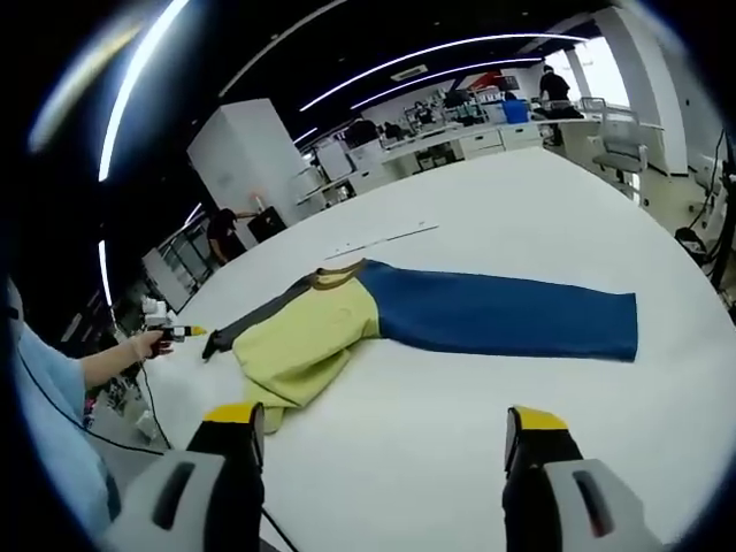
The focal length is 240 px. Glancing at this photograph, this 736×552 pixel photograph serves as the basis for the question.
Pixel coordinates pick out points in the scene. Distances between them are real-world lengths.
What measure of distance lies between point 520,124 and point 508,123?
20.3 cm

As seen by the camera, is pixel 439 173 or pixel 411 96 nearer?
pixel 439 173

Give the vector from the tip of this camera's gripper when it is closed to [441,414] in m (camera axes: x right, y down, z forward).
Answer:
(0.043, 0.053, 0.070)

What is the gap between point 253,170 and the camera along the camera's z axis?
228.2 centimetres

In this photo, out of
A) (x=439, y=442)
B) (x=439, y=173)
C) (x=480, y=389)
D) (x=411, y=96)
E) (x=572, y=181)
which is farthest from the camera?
(x=411, y=96)

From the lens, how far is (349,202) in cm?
107.9

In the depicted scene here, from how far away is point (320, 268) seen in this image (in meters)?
0.554

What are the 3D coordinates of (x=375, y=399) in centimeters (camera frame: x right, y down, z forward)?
(-0.7, 11.0, 24.2)

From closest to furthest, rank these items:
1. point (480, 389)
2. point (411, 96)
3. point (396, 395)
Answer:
point (480, 389), point (396, 395), point (411, 96)

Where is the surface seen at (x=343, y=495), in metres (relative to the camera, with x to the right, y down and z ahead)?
(-0.035, 0.183, 0.166)

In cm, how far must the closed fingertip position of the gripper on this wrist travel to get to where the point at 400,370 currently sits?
13.3

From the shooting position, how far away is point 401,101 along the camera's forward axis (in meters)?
4.587

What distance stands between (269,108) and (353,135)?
1520 millimetres

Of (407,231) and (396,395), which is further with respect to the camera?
(407,231)

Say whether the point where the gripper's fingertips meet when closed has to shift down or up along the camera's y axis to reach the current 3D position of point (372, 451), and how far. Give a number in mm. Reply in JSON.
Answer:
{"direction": "down", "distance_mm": 91}

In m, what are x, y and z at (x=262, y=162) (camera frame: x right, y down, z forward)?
(-1.431, -1.605, 2.351)

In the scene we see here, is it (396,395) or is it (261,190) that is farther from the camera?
(261,190)

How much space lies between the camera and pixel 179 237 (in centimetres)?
423.0

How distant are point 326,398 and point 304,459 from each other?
82 mm

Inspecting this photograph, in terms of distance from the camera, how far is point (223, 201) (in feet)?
8.434

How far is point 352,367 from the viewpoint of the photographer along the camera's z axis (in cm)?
29.3

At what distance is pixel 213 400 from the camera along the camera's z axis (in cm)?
36.0

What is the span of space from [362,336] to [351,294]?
11.2cm

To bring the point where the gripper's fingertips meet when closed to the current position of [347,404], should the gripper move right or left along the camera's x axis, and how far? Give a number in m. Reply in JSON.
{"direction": "left", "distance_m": 0.049}

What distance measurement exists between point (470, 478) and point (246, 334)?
0.408 meters

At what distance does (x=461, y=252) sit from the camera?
37.9cm

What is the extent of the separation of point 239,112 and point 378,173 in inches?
80.98
